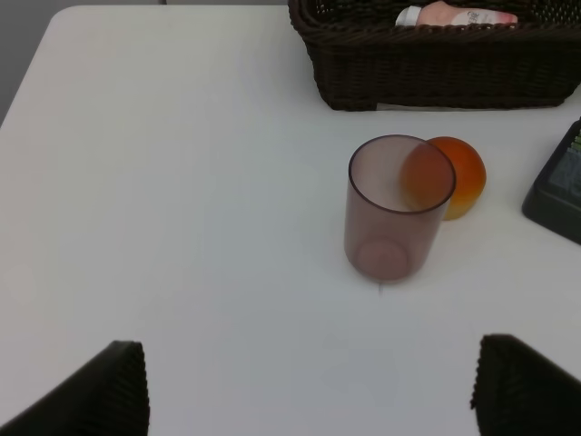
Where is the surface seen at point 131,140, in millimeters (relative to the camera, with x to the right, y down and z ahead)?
(-148, -70, 520)

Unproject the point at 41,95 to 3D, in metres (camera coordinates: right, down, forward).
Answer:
(-0.247, -0.119, 0.556)

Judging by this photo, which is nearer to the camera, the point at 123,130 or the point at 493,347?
the point at 493,347

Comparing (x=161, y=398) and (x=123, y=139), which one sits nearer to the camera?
(x=161, y=398)

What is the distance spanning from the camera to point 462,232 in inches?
17.92

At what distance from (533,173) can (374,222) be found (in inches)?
8.17

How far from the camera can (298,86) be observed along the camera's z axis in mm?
559

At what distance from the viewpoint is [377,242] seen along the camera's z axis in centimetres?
37.9

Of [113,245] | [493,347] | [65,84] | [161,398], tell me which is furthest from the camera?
[65,84]

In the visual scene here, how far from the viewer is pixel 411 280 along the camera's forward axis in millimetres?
429

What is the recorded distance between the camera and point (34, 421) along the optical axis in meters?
0.083

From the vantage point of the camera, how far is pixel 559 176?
1.401 feet

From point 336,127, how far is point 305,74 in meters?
0.081

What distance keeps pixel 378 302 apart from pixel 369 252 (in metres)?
0.048

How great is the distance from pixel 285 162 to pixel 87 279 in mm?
195

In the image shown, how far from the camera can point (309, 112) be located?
53.8cm

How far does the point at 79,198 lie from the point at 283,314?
0.209 metres

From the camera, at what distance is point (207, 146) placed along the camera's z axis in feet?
1.686

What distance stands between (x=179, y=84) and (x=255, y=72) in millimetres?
79

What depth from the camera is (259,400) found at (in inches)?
14.87

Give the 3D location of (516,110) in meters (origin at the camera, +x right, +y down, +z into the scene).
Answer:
(0.217, -0.100, 0.532)

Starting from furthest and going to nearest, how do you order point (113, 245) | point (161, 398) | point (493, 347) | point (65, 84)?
point (65, 84) > point (113, 245) > point (161, 398) > point (493, 347)
